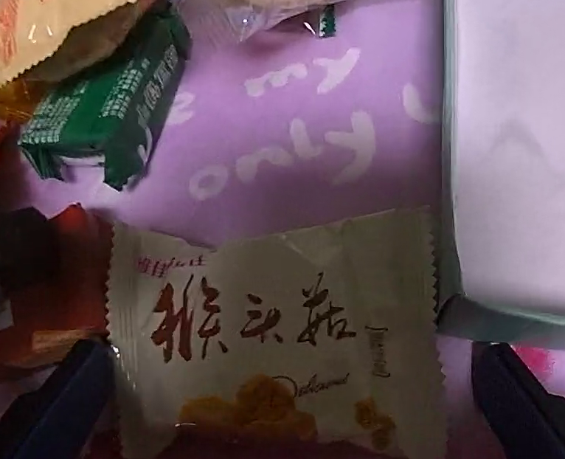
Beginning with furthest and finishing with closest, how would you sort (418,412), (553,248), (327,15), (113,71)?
(327,15)
(113,71)
(553,248)
(418,412)

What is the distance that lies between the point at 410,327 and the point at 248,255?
4.3 cm

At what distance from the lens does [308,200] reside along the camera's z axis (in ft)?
0.444

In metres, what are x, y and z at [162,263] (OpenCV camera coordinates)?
(-0.031, 0.009, 0.114)

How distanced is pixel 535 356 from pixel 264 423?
7.4 centimetres

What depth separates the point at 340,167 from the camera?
0.139m

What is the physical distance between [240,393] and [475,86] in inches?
4.94

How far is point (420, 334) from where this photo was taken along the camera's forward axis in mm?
101

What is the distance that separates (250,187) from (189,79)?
0.191ft

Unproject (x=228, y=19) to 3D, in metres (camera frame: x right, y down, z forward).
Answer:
(-0.018, -0.070, 0.141)

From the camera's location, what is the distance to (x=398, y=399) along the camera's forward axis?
0.096 meters

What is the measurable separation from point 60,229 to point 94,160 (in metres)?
0.036

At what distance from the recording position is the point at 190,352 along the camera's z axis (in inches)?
4.01

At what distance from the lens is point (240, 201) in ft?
0.455

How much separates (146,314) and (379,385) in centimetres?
5.8

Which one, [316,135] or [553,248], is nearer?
[553,248]

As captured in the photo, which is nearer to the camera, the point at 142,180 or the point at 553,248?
the point at 553,248

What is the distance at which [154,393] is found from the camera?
101 millimetres

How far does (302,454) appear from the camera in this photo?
0.340 feet

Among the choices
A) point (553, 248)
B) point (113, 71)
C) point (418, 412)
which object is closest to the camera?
point (418, 412)

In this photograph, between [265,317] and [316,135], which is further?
[316,135]

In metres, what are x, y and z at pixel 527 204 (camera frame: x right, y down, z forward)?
(0.074, -0.007, 0.123)

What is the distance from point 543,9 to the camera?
0.158 meters
